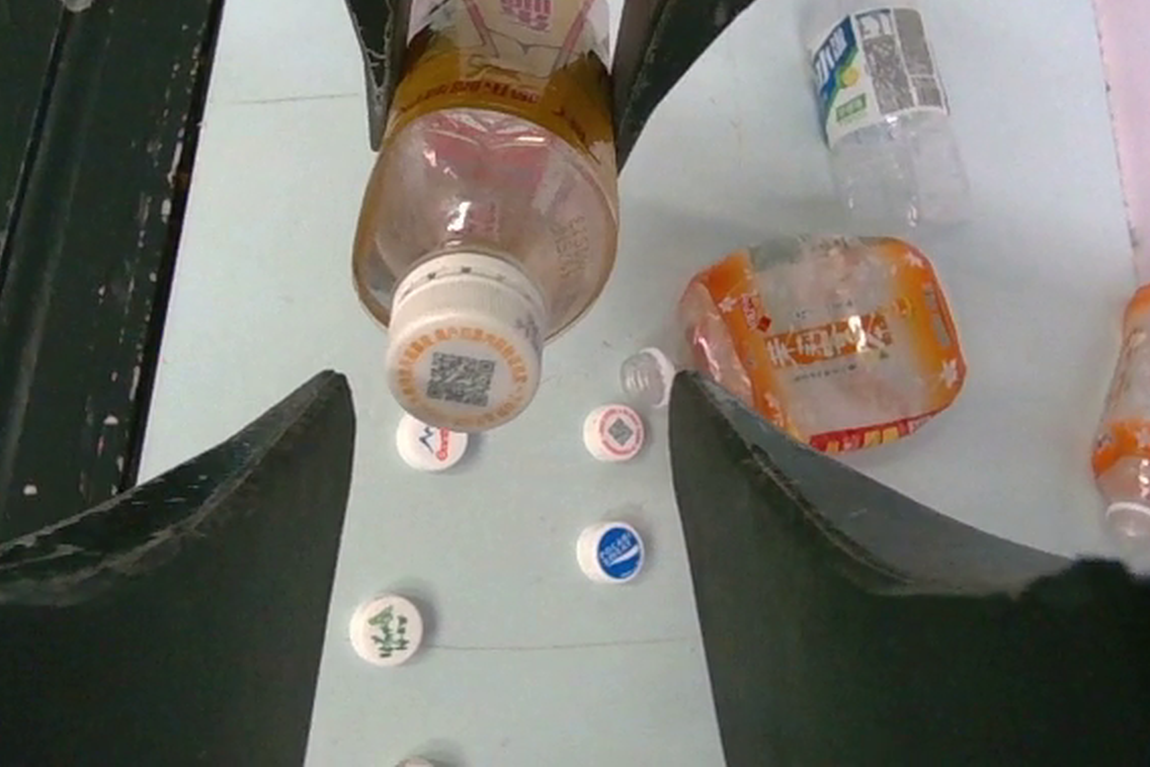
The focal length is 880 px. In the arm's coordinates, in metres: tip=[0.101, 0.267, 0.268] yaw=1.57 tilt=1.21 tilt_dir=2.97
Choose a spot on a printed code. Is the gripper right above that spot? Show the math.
Printed code: pixel (458, 383)
Where the gripper would land: (473, 401)
Offset right in the picture ≈ -0.003 m
Offset up in the picture ≈ 0.003 m
Picture right, in the arm's axes = (cos(yaw), sin(yaw)) = (cos(1.57), sin(1.57)) = (0.001, 1.000)
Picture up, in the arm's axes = (-sin(yaw), cos(yaw)) = (-1.000, 0.001)
Move = offset right × picture right + offset up × picture up = -0.003 × (0.001, 1.000) + 0.003 × (-1.000, 0.001) = (-0.003, -0.003) m
New position = tip + move = (0.101, 0.267) + (-0.003, -0.003) = (0.098, 0.264) m
Distance to move = √((-0.003)² + (-0.003)²) = 0.004 m
Lined up (within 0.02 m)? 0.004 < 0.02, so yes
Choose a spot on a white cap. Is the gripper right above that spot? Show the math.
White cap: pixel (464, 330)
Where the gripper would land: (473, 401)
Offset right in the picture ≈ -0.005 m
Offset up in the picture ≈ 0.011 m
Picture right, in the arm's axes = (cos(yaw), sin(yaw)) = (cos(1.57), sin(1.57)) = (0.001, 1.000)
Picture up, in the arm's axes = (-sin(yaw), cos(yaw)) = (-1.000, 0.001)
Move = offset right × picture right + offset up × picture up = -0.005 × (0.001, 1.000) + 0.011 × (-1.000, 0.001) = (-0.011, -0.005) m
New position = tip + move = (0.101, 0.267) + (-0.011, -0.005) = (0.090, 0.262) m
Distance to move = √((-0.011)² + (-0.005)²) = 0.012 m
Lined up (within 0.02 m)? 0.012 < 0.02, so yes
